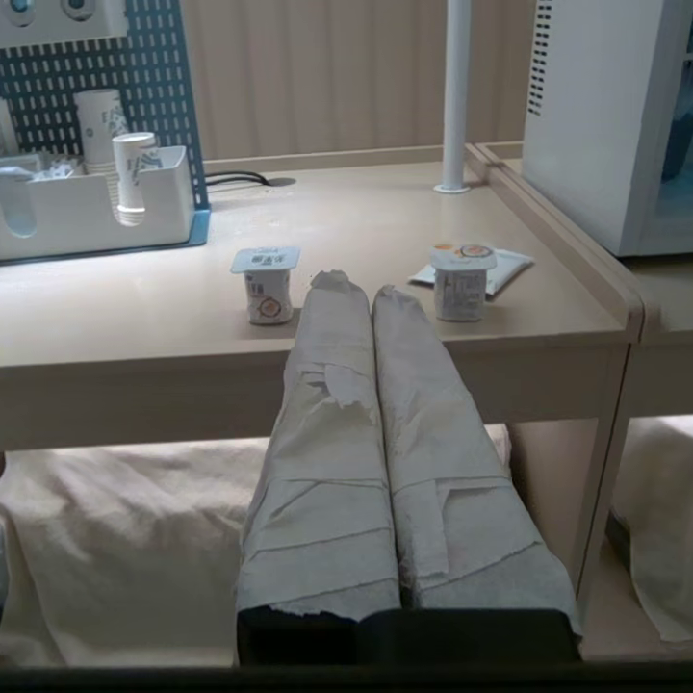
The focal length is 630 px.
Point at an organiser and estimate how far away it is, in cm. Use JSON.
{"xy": [57, 219], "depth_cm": 80.7}
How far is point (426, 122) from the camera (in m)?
1.15
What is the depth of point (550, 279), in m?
0.67
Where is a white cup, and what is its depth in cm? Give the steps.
Location: (100, 104)
Edges: (97, 90), (109, 162)
Apparent size = sqrt((109 - 97)^2 + (162 - 90)^2) = 73 px
Real size ≈ 9.0 cm
Distance = focal length * real size / apparent size = 630 * 9.0 / 73 = 77.7 cm
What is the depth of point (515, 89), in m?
1.12
